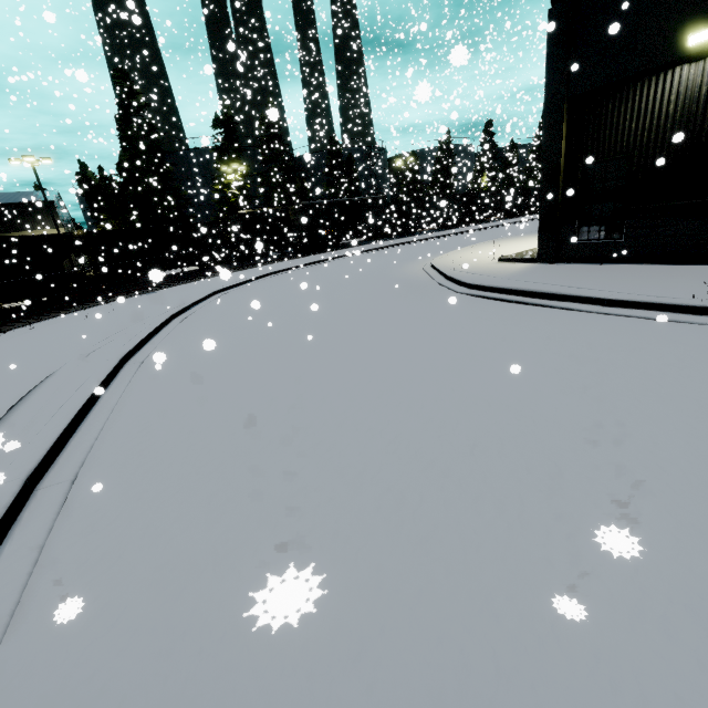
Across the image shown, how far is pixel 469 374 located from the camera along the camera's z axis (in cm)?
588

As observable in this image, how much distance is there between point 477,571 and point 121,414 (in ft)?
20.2

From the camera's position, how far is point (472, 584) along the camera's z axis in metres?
2.59

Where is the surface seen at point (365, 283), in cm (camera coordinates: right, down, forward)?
(53, -320, 1611)

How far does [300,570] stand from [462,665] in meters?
1.33

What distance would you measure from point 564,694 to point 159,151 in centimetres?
4801

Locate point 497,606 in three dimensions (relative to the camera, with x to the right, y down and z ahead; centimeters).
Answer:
(98, 173, 243)

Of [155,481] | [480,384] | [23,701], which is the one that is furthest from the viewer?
[480,384]

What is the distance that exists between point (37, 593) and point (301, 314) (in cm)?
943

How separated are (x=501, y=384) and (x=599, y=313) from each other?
432 cm

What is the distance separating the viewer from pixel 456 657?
86.0 inches

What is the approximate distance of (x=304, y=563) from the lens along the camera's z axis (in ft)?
9.60

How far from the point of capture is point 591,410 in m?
4.45

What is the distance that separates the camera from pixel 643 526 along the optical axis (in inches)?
112

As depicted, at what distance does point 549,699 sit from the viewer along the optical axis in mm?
1945

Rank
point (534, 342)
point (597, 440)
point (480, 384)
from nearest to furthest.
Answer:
point (597, 440), point (480, 384), point (534, 342)

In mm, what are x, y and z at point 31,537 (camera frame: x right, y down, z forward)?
(-3226, 1831, 3541)

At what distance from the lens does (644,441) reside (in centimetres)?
379

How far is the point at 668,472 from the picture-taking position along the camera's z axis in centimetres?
334

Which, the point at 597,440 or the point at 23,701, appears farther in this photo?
the point at 597,440

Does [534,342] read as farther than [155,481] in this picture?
Yes

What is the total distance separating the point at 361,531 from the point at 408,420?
6.06 ft

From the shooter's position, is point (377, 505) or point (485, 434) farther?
point (485, 434)
